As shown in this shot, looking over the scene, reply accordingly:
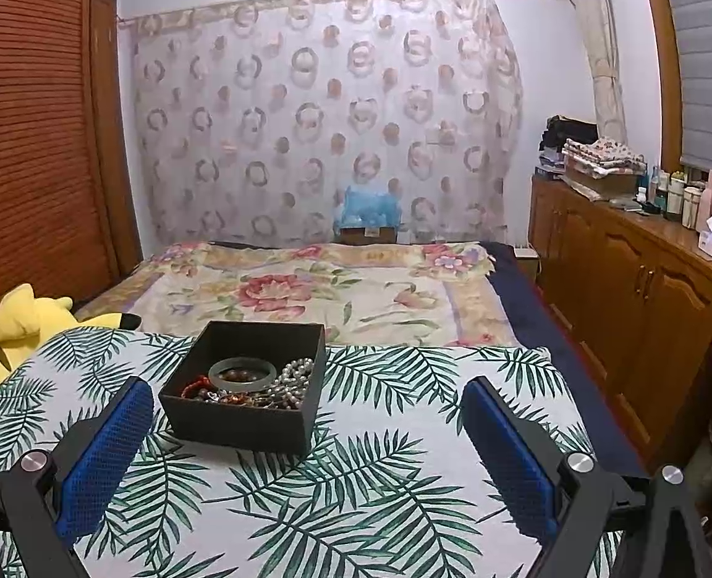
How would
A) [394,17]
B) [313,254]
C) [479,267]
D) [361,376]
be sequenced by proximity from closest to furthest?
1. [361,376]
2. [479,267]
3. [313,254]
4. [394,17]

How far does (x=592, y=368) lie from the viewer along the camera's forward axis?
145.3cm

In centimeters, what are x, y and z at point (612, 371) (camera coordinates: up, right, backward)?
(-34.0, 106.5, -127.8)

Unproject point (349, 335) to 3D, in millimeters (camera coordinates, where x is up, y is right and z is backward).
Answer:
(-121, -16, -1000)

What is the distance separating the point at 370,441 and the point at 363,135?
197.3 centimetres

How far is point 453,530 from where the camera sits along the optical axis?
232 mm

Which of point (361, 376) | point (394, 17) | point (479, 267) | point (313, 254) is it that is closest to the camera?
point (361, 376)

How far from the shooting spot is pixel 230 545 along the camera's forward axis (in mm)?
218

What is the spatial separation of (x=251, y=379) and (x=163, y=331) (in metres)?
0.747

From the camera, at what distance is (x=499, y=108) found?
1.877m

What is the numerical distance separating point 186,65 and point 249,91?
1.465ft

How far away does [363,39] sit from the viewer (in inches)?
70.15

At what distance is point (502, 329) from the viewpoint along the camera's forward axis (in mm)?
998

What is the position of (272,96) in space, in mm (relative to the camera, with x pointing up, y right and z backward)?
(1093, -449, -1920)

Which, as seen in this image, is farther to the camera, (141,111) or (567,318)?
(141,111)

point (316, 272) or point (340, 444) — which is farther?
point (316, 272)

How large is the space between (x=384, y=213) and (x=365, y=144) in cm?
40.8

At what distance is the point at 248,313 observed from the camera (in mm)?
1102

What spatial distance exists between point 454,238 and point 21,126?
2159 mm

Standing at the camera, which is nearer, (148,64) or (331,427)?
(331,427)

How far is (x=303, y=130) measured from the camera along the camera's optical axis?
200.6 cm

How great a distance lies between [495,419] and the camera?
0.093 metres

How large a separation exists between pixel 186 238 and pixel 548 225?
2.207 m
